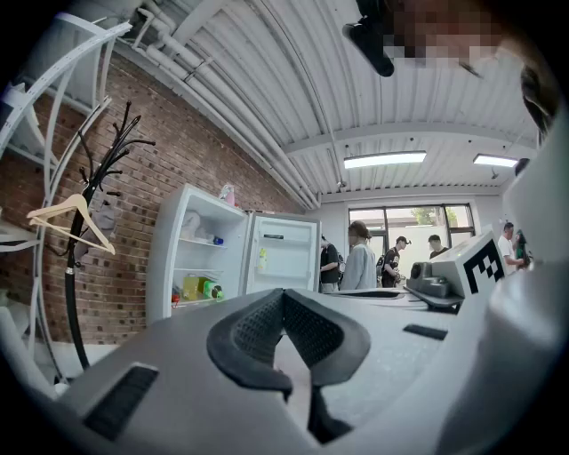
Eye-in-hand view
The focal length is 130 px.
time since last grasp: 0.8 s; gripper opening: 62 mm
When you look at this photo, can you tell me which of the two, the fridge at x=192, y=259 or the surface at x=244, y=155, is positioned farther away from the camera that took it? surface at x=244, y=155
I want the one farther from the camera, the surface at x=244, y=291 or the surface at x=372, y=209. surface at x=372, y=209
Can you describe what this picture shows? A wide-angle view from a gripper shows an open fridge with items inside, a black coat rack by the wall, and several people standing in the background of a bright room.
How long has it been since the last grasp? It has been 0.8 s since the last grasp.
So how much further back is the surface at x=351, y=218 than the surface at x=404, y=263, then (metres)? Number only. 1.02
Of the two, the surface at x=259, y=259 and the surface at x=364, y=206, which is closest to the camera? surface at x=259, y=259
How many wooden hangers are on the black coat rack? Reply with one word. One
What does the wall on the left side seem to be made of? Reddish-brown bricks
